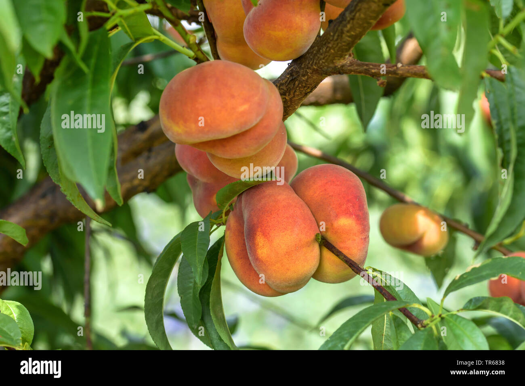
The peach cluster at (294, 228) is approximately 8.9 cm in width.
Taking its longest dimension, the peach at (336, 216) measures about 7.0 cm.
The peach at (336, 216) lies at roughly 42.9 cm from the camera.
